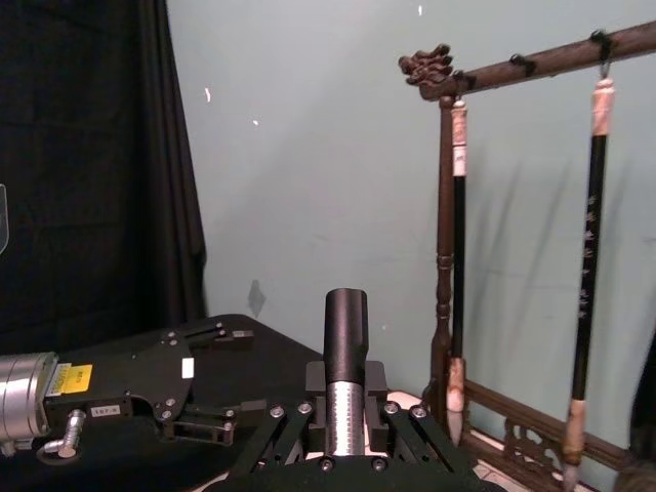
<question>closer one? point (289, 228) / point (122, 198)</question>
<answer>Point (289, 228), by the look of it.</answer>
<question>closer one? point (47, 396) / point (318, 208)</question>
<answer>Point (47, 396), by the look of it.</answer>
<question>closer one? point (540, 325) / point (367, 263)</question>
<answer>Point (540, 325), by the look of it.</answer>
